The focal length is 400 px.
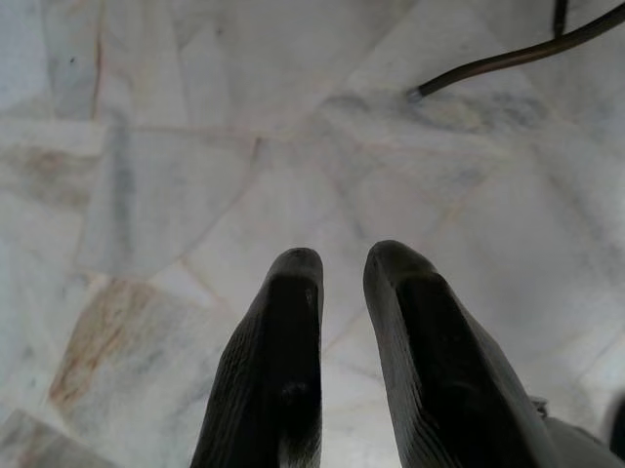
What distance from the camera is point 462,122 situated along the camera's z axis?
0.726 m

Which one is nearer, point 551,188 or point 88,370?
point 551,188

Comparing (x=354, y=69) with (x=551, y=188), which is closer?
(x=551, y=188)

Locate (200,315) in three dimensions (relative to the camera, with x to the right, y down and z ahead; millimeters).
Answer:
(-219, 157, 758)

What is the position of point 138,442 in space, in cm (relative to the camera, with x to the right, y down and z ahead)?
(-33.5, 39.5, 74.4)

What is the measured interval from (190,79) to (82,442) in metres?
0.776

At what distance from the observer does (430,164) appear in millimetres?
715

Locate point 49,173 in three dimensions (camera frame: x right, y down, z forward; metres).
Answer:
(-0.600, -0.137, 0.888)

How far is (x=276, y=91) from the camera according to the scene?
32.51 inches

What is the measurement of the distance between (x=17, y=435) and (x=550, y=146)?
1167mm

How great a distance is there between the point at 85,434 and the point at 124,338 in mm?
200

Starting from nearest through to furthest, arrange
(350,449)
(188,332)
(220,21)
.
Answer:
(350,449) < (188,332) < (220,21)

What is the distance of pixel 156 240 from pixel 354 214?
41.1cm

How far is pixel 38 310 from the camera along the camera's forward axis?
83.8 cm

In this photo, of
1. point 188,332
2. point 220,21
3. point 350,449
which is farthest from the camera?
point 220,21

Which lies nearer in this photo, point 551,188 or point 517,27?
point 551,188

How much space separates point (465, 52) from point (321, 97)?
299mm

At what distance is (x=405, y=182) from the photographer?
28.22 inches

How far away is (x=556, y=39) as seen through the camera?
56.3cm

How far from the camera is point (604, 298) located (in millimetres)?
621

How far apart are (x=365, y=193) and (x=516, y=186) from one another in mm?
257

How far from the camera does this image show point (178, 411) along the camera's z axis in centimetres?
73.2

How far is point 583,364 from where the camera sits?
0.611 m
